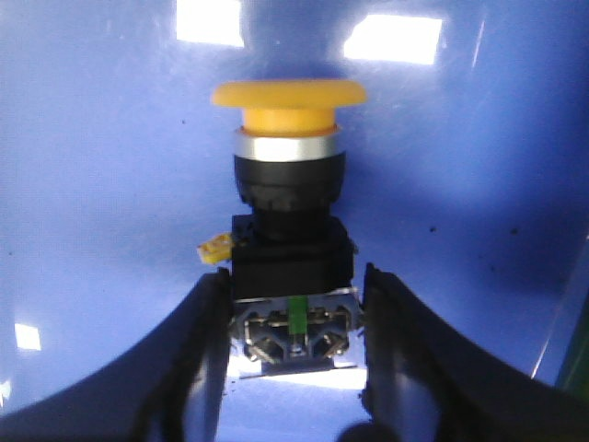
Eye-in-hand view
Q1. How far back from the point at [476, 426] is the point at [395, 291] along the optical axis, in meters? Tell me briefly.
A1. 0.047 m.

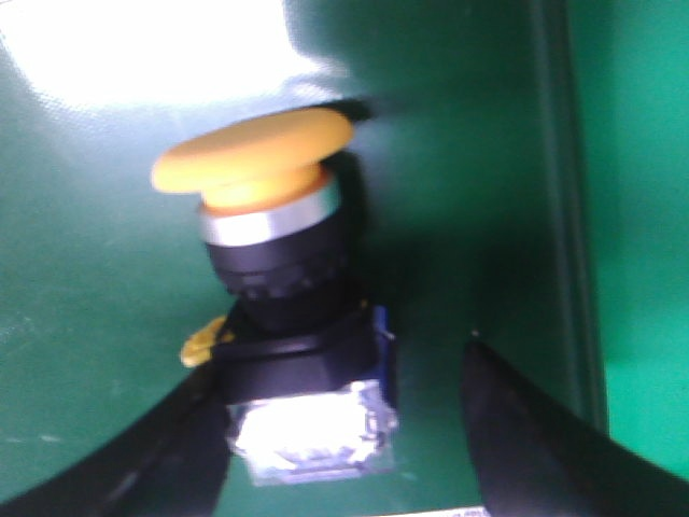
Q2. How far back from the point at [305, 310] is the point at [160, 392] along the optical axis, in meters? Tell me briefly.
A2. 0.037 m.

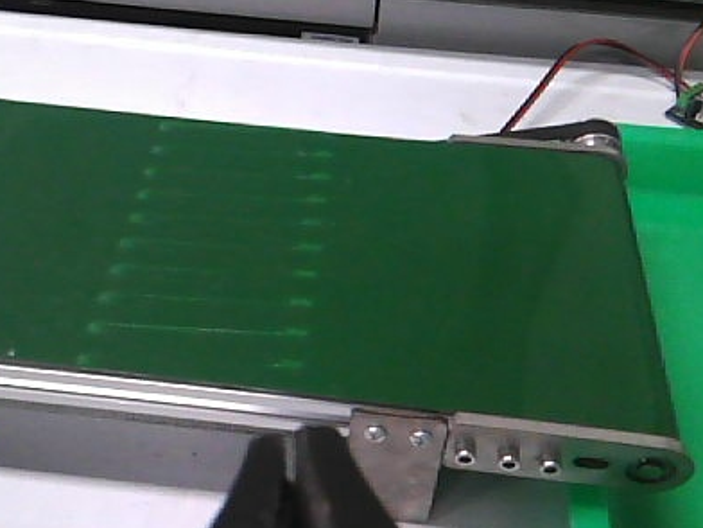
Q3. How far back from the point at [668, 496] is the point at [234, 106] along the optical axis, in meters? Tell me briefly.
A3. 0.142 m.

